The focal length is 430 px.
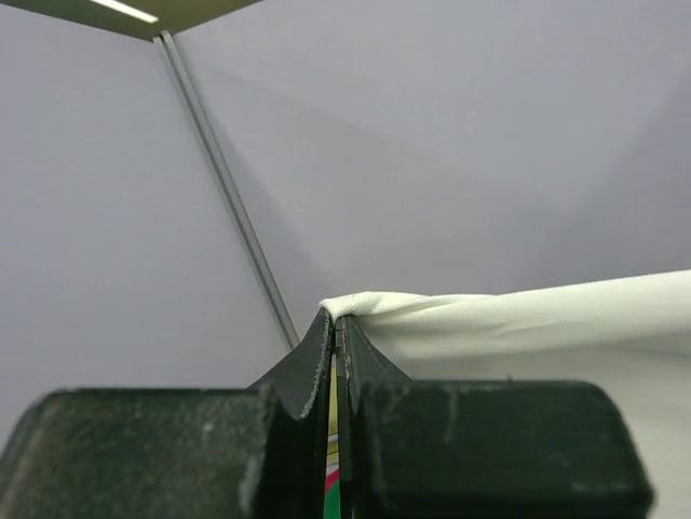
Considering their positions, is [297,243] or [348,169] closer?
[348,169]

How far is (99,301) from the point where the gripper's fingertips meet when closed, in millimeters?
429

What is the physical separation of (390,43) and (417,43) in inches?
1.90

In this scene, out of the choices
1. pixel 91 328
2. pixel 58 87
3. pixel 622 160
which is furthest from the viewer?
pixel 622 160

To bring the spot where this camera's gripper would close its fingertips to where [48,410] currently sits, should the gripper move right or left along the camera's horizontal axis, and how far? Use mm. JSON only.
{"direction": "left", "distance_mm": 20}

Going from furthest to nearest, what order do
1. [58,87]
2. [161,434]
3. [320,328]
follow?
[58,87] > [320,328] > [161,434]

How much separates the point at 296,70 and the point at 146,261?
448 millimetres

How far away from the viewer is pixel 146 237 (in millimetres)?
587

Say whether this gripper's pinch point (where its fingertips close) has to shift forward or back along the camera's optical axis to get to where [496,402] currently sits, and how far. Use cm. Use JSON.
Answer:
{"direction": "back", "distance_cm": 11.6}

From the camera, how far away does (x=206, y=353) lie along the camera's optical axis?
25.03 inches

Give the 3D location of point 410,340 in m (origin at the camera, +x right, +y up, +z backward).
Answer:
(0.021, -0.026, -0.140)

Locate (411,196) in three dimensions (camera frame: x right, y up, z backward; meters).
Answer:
(0.130, 0.131, -0.847)

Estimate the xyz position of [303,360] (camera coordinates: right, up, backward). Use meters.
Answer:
(-0.009, -0.022, -0.094)

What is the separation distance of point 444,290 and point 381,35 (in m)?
0.514

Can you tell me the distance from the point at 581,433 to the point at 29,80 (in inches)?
24.93

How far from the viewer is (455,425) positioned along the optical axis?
0.032 m

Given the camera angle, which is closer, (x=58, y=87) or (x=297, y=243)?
(x=58, y=87)

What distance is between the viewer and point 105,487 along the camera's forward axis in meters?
0.029

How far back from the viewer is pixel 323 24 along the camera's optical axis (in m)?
0.755

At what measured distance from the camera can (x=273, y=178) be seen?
0.851 m

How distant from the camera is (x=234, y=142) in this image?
832 mm

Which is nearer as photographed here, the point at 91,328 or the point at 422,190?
the point at 91,328

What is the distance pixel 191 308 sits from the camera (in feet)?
2.080

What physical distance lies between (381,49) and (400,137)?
16.0 centimetres

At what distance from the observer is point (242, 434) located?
0.104 feet

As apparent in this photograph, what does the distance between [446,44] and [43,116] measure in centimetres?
63.3

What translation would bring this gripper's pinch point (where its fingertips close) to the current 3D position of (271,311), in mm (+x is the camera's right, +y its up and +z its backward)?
(-160, -90, -773)
